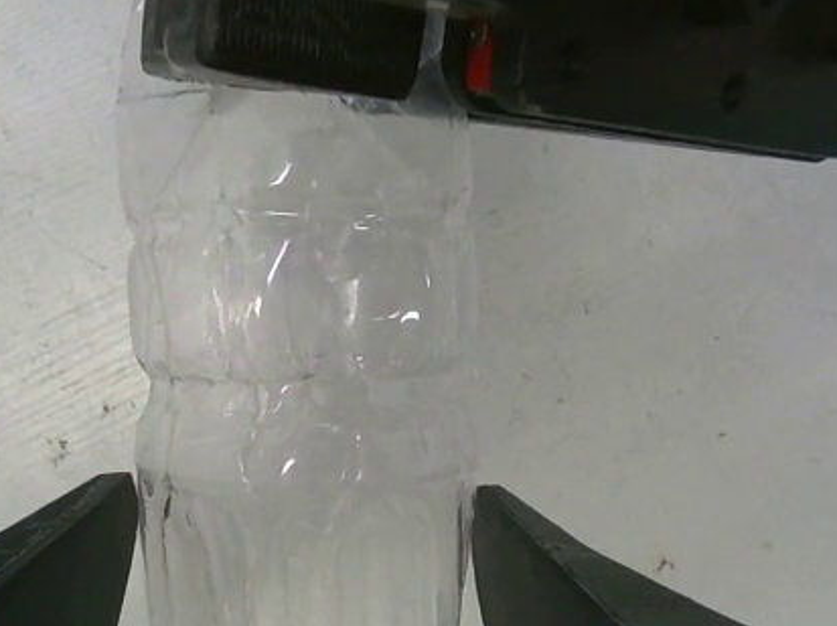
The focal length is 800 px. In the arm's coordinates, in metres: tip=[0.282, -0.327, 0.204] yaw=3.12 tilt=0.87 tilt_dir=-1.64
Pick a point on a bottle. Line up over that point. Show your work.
Bottle: pixel (300, 274)
Where the gripper would land: (297, 443)
Error right in the picture ≈ 0.000 m
Error up in the picture ≈ 0.040 m
Picture right, in the arm's axes = (cos(yaw), sin(yaw)) = (cos(3.12), sin(3.12)) = (-1.000, 0.022)
Picture up, in the arm's axes = (-sin(yaw), cos(yaw)) = (-0.022, -1.000)
Move = error right * picture right + error up * picture up = 0.000 * (-1.000, 0.022) + 0.040 * (-0.022, -1.000) = (-0.001, -0.040) m
New position = tip + move = (0.282, -0.327) + (-0.001, -0.040) = (0.281, -0.367) m
Distance to move = sqrt((-0.001)^2 + (-0.040)^2) = 0.040 m
Lined up before the move (within 0.02 m)? 0.040 >= 0.02, so no
